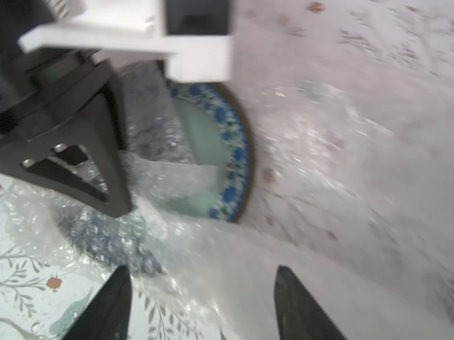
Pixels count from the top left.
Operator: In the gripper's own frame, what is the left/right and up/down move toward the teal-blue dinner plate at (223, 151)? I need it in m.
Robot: 0.015m to the right / 0.021m down
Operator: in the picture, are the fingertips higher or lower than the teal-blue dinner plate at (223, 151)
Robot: lower
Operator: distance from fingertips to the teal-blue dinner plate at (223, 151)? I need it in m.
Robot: 0.127m
